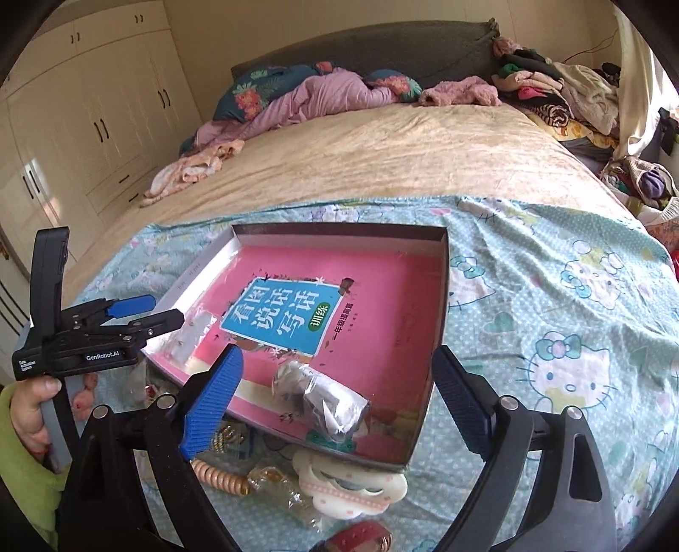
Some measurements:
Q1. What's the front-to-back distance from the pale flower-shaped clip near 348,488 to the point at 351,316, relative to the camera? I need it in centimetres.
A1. About 12 cm.

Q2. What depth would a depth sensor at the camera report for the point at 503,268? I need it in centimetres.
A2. About 23 cm.

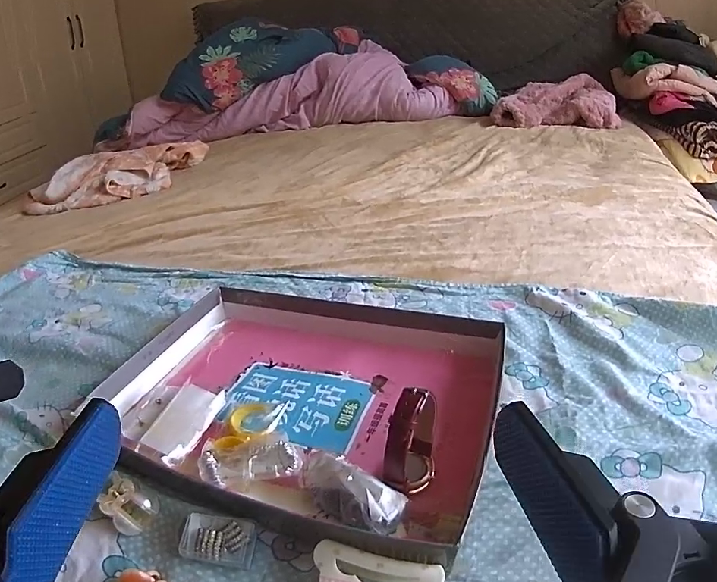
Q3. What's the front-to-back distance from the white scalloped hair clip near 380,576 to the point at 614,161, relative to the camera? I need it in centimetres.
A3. About 73 cm.

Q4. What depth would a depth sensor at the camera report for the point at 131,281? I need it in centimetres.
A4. About 60 cm.

